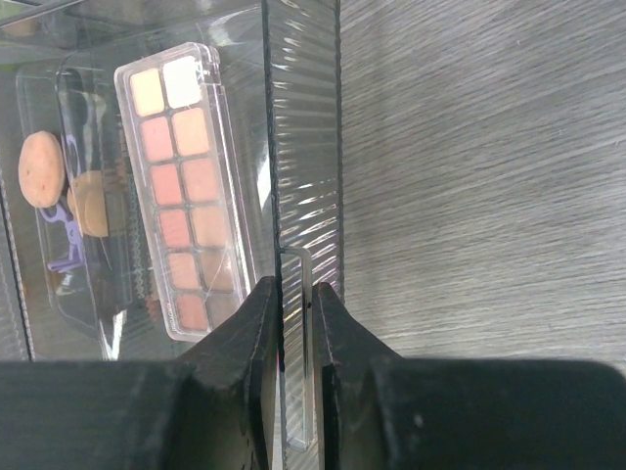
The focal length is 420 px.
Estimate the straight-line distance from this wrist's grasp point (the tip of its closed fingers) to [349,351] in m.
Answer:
0.067

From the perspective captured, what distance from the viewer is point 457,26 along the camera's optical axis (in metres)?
0.183

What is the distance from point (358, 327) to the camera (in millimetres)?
99

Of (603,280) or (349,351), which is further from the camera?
(603,280)

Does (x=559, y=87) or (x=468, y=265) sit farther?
(x=468, y=265)

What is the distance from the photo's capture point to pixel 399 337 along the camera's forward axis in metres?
0.229

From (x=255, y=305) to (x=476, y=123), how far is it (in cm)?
13.3

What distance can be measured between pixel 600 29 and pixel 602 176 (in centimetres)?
5.5

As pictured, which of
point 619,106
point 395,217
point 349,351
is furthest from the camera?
point 395,217

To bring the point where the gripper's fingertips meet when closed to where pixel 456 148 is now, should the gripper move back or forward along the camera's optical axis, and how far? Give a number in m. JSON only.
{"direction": "forward", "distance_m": 0.045}

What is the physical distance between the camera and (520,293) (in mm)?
194

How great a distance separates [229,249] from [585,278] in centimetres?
15.6

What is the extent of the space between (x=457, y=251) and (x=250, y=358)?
0.492 feet

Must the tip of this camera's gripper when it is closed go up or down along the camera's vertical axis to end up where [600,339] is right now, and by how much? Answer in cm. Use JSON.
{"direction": "down", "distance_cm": 2.5}

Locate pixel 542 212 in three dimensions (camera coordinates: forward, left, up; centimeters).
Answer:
(18.3, -9.9, 0.9)

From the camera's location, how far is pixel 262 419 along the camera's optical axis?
8.1 cm

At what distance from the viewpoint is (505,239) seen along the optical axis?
193mm

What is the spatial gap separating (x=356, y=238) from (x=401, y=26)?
104mm

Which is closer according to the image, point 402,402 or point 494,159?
point 402,402

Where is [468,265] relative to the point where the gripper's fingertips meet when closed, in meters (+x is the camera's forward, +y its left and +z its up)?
(0.054, -0.080, 0.005)

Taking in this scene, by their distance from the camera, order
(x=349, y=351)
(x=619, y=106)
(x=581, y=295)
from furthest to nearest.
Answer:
(x=581, y=295) → (x=619, y=106) → (x=349, y=351)

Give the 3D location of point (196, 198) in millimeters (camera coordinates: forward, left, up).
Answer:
(197, 55, 17)

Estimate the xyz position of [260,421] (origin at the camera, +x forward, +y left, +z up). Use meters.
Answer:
(0.078, 0.010, -0.035)

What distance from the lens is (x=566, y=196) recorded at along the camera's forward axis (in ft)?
0.582

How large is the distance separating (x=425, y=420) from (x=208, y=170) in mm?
175

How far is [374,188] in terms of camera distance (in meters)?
0.217

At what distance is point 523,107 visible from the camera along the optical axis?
17.8 cm
